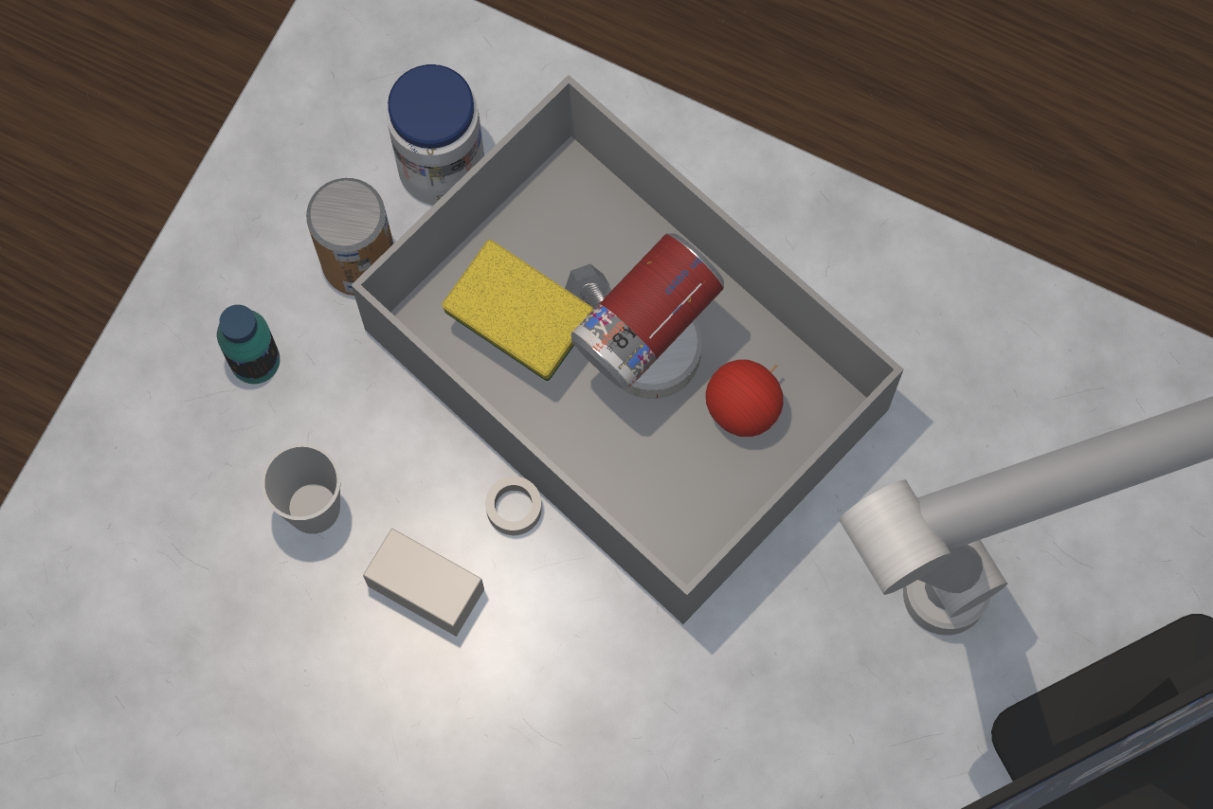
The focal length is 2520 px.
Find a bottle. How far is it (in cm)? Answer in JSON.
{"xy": [247, 344], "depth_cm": 210.1}
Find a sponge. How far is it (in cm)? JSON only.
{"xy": [516, 309], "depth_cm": 212.7}
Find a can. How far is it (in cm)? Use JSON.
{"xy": [348, 230], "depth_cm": 209.4}
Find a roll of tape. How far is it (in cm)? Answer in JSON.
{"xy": [514, 486], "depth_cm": 214.4}
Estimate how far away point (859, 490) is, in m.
2.16
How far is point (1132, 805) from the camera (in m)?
2.07
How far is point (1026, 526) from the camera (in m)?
2.15
